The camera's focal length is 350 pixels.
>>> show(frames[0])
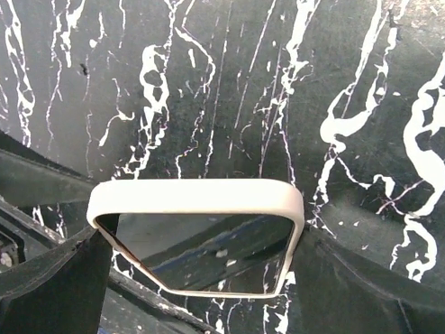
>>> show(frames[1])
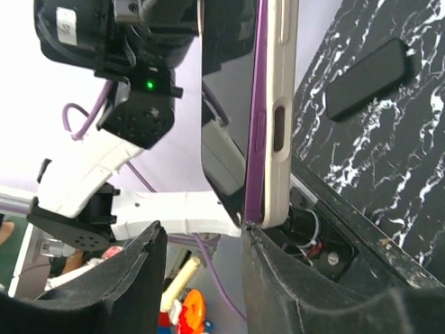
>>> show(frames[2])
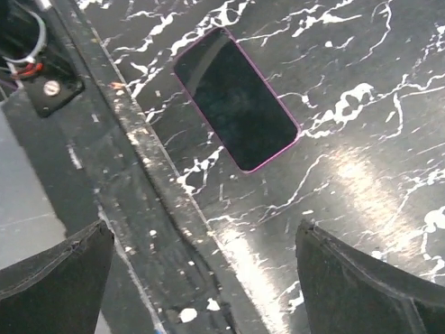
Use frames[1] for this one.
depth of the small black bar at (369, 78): 57.0 cm
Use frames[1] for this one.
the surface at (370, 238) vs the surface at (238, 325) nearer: the surface at (370, 238)
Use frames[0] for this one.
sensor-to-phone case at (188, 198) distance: 12.2 cm
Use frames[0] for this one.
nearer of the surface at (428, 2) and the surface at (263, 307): the surface at (428, 2)
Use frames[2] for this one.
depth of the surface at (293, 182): 34.1 cm
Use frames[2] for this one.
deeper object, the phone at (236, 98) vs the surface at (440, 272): the phone at (236, 98)
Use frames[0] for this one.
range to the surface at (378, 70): 17.4 cm
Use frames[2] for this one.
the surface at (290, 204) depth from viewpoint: 33.9 cm
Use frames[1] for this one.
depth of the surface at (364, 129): 56.2 cm
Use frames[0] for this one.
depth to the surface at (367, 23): 17.1 cm
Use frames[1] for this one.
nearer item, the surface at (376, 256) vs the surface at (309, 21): the surface at (376, 256)
